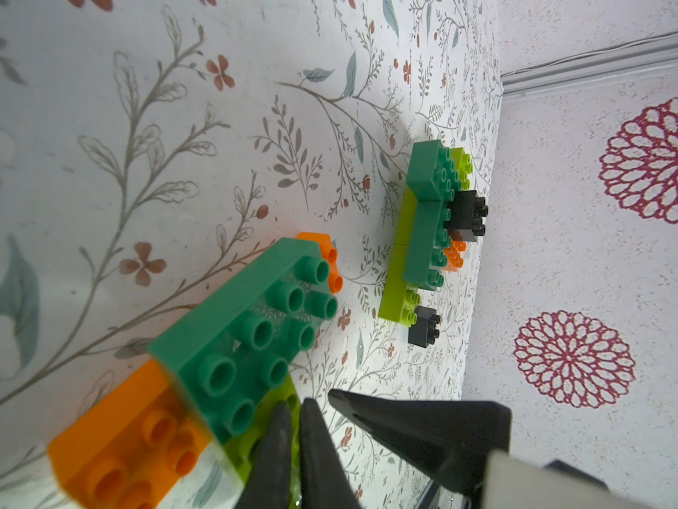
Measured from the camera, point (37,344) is 6.6 cm away.
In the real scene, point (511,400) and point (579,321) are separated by 20.3 cm, point to point.
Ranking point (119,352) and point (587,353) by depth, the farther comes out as point (587,353).
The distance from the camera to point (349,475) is 22.6 cm.
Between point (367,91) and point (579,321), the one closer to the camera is point (367,91).
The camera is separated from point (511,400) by 67.0 cm.
